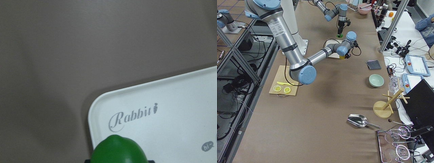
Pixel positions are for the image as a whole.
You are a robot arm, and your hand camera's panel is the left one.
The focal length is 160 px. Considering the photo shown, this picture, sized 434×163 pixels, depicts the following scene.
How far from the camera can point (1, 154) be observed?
19.8 cm

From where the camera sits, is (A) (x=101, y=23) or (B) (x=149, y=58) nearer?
(A) (x=101, y=23)

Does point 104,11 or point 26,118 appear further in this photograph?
point 104,11

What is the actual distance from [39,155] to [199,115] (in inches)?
10.74

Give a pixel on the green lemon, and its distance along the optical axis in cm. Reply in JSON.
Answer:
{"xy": [118, 150], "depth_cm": 13.2}

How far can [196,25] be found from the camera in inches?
11.65

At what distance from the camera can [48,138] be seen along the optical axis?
0.705 feet

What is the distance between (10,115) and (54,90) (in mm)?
63

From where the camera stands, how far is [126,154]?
0.429 ft

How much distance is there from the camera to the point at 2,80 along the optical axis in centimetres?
20.2

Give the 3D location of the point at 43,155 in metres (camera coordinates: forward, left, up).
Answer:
(0.212, 0.087, -0.098)

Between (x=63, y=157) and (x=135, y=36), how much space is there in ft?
0.70

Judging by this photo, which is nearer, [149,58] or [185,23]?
[149,58]

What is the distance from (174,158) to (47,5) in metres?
0.31

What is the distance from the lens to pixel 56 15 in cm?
22.4

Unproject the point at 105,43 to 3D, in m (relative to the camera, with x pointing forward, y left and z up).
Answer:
(0.244, 0.004, 0.061)

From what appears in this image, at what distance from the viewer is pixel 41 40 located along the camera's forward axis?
217mm

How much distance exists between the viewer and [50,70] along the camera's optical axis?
0.22 m
